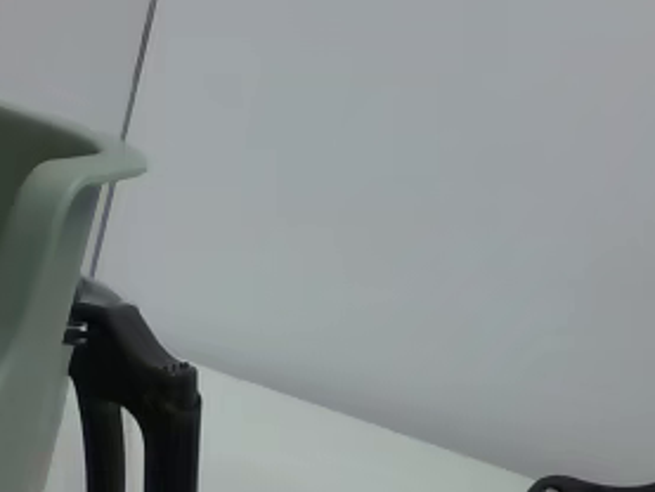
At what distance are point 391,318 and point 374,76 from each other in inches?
5.56

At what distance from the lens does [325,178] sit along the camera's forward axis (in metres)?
0.858

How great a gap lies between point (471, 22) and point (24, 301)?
2.042 ft

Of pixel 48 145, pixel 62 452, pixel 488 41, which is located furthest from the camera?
pixel 488 41

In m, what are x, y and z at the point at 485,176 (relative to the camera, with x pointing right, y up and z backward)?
(0.090, 0.039, -0.836)

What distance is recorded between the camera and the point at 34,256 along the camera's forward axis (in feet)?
0.774

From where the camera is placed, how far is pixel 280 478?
0.709 m

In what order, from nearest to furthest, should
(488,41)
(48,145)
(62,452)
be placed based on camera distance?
(48,145) → (62,452) → (488,41)

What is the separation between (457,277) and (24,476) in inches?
22.63

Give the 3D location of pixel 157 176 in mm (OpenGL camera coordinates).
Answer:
(-104, 43, -882)

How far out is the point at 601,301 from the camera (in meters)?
0.829

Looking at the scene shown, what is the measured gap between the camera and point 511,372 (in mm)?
845

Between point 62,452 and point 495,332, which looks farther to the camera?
point 495,332

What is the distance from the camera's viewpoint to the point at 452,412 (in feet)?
2.804

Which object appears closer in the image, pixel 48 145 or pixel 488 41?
pixel 48 145

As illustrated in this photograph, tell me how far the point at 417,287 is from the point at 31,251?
62.5cm

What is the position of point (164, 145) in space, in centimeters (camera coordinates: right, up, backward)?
(-9.9, 6.1, -87.9)

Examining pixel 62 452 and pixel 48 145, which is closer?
pixel 48 145

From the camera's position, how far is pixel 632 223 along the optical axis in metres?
0.821

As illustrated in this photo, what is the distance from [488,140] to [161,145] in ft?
0.646

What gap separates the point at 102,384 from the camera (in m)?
0.458

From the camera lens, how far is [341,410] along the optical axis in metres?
0.871

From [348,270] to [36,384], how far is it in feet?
1.928
